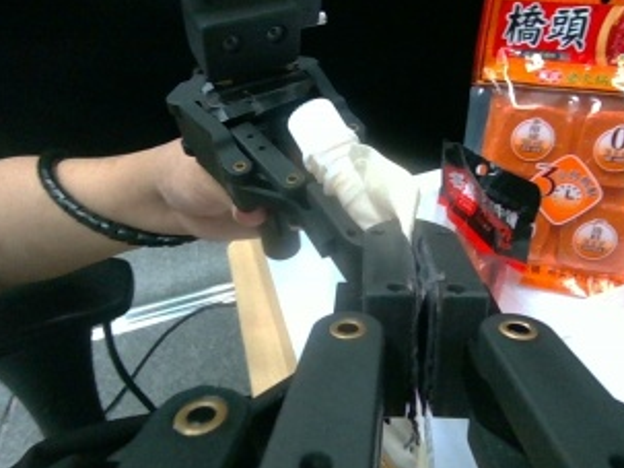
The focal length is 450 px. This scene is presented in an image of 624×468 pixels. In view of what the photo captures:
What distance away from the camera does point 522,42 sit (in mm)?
367

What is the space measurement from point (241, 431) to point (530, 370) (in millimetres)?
38

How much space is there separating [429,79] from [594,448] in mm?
1155

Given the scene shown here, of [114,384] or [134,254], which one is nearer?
[114,384]

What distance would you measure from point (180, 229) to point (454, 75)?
100.1 cm

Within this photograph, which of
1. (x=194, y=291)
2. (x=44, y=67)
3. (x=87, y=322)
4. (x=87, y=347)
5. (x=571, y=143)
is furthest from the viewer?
(x=194, y=291)

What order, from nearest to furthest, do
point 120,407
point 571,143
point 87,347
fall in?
1. point 571,143
2. point 87,347
3. point 120,407

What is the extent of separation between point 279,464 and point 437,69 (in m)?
1.167

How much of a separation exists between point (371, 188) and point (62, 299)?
41.1cm

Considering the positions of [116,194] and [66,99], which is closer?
[116,194]

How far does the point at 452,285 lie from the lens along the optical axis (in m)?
0.077

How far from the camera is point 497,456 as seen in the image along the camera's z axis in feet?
0.215

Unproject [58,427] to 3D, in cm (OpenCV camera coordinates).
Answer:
(-27.1, 21.0, 51.2)

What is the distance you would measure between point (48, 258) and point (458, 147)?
12.73 inches

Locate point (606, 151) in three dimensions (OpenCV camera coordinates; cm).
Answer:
(24.6, -6.9, 34.8)

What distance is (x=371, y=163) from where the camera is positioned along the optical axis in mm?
140

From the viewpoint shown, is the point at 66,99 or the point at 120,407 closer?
the point at 66,99

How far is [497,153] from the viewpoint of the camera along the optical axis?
38.7cm

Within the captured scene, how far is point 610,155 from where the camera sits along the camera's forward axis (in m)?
0.348

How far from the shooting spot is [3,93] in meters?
0.942

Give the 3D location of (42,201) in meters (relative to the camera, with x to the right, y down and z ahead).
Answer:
(-0.189, -0.023, 0.338)

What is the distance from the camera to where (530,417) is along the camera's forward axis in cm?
5.1

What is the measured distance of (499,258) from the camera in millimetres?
306
